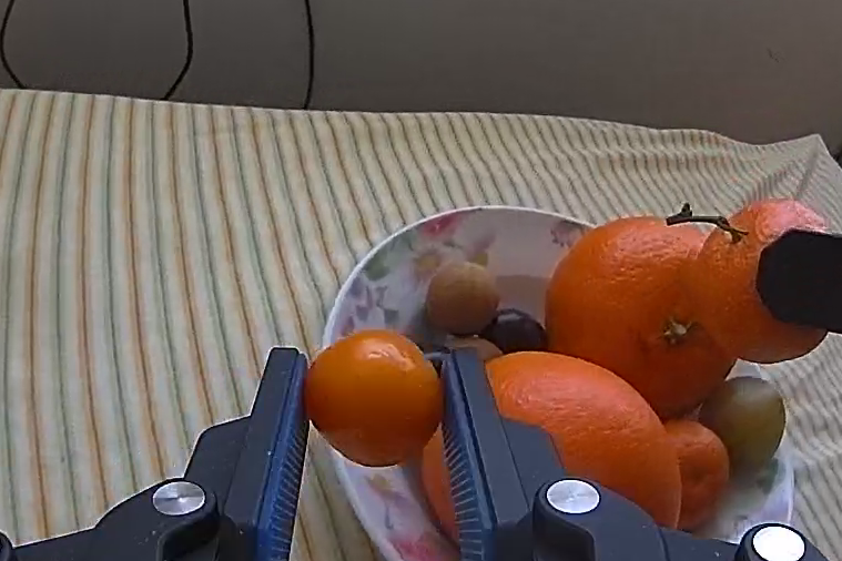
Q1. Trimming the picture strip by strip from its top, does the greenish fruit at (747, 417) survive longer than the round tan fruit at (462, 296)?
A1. yes

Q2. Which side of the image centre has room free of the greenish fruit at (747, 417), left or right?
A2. left

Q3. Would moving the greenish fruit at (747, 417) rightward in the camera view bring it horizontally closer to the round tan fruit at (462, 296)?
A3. no

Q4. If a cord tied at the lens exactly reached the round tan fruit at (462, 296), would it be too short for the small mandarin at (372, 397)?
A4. no

